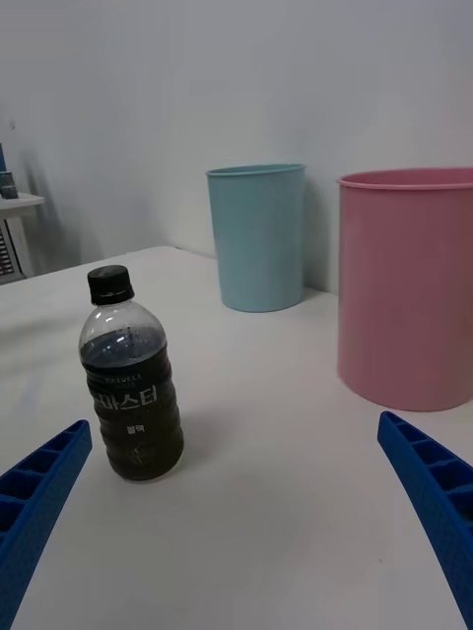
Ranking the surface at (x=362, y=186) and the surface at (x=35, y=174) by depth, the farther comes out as the surface at (x=35, y=174).
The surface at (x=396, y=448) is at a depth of 133mm.
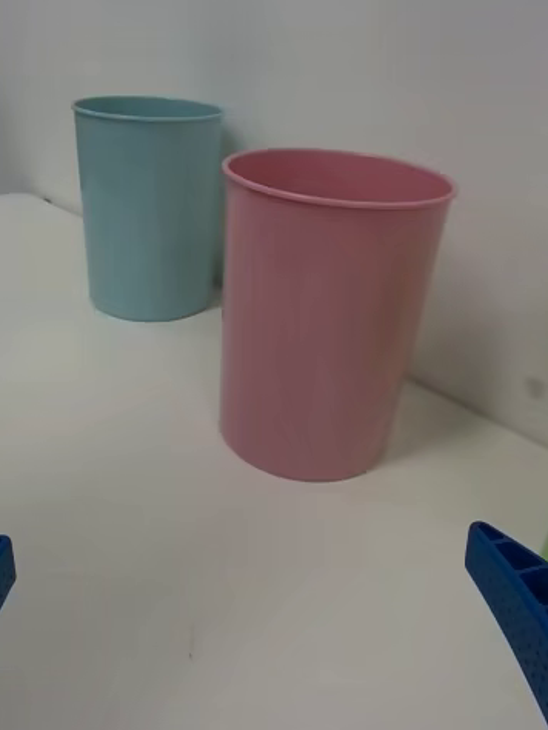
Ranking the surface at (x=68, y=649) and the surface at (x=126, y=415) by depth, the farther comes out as the surface at (x=126, y=415).
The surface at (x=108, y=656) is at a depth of 328mm.
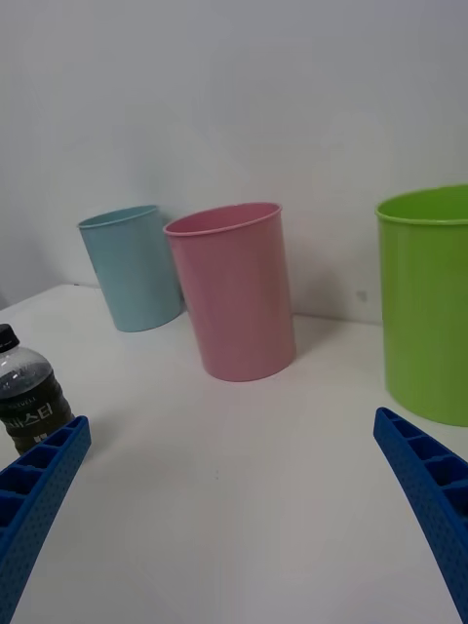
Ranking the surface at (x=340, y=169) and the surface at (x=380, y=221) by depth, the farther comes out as the surface at (x=340, y=169).
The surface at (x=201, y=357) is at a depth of 631mm.
